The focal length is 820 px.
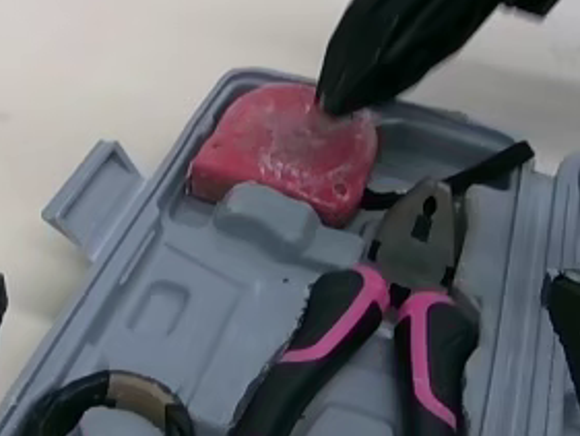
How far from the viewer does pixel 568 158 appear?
300 millimetres

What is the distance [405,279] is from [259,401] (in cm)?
6.6

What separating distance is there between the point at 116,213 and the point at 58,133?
0.08 metres

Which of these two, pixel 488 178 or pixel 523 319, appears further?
pixel 488 178

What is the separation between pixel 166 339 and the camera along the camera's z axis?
0.771ft

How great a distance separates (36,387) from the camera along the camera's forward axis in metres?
0.21

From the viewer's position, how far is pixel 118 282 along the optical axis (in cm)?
24.2

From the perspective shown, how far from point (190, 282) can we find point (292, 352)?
0.05m

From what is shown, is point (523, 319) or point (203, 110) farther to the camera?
point (203, 110)

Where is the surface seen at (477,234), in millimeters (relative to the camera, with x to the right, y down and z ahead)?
(61, 5, 274)

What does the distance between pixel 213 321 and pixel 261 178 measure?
57mm

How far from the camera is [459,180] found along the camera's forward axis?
296 mm

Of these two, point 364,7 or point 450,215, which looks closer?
point 364,7

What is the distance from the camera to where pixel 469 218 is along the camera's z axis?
0.914 ft

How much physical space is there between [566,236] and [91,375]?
15.7 cm

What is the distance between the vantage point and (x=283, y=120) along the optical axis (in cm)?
29.6

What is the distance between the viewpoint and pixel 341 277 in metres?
0.24

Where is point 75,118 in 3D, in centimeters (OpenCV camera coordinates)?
(-8.8, -4.0, 32.4)

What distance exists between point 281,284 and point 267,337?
0.073ft

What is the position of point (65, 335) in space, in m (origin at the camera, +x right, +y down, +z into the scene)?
(-0.063, 0.033, 0.222)

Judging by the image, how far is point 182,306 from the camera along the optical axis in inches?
9.63
